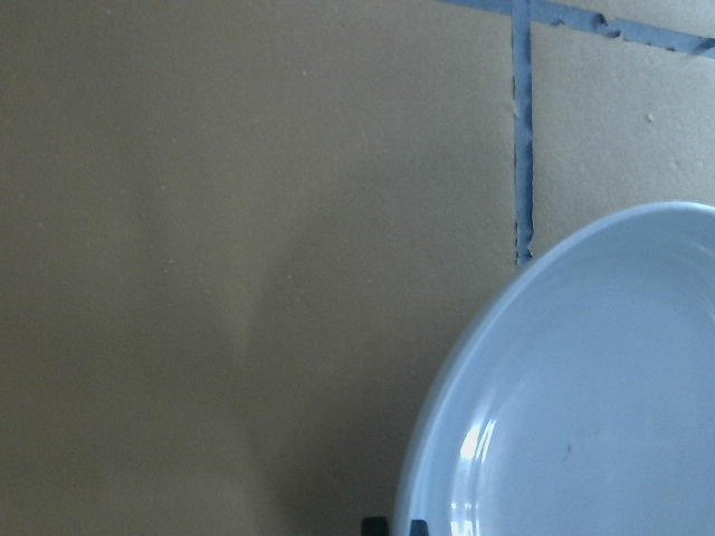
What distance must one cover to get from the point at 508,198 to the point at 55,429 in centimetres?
18.4

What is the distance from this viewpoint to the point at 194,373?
170mm

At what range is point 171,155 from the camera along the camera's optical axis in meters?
0.166

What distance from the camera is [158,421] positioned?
166 mm

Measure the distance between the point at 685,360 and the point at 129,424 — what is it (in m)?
0.213

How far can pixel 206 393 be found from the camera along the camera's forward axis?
0.171 m

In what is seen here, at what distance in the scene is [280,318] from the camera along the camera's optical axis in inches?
7.13

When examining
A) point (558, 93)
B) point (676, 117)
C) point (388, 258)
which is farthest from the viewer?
point (676, 117)

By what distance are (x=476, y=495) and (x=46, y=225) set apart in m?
0.170

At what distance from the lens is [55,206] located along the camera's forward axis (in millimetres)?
153

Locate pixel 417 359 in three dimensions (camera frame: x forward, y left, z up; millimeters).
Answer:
(202, -23, -34)

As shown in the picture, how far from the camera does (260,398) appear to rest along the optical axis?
0.179 m

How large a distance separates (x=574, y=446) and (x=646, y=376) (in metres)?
0.042

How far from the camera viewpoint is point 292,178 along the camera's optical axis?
7.17 inches

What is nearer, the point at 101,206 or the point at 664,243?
the point at 101,206

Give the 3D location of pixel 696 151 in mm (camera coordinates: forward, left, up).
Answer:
(268, -175, 62)

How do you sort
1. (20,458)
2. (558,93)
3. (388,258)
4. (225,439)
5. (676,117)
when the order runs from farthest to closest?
(676,117) → (558,93) → (388,258) → (225,439) → (20,458)

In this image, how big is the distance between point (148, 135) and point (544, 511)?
19.4 cm

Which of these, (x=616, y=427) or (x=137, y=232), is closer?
(x=137, y=232)

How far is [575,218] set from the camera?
0.234m

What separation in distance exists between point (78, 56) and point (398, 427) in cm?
16.5

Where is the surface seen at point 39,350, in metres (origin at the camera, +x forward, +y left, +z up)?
(0.152, 0.093, -0.023)
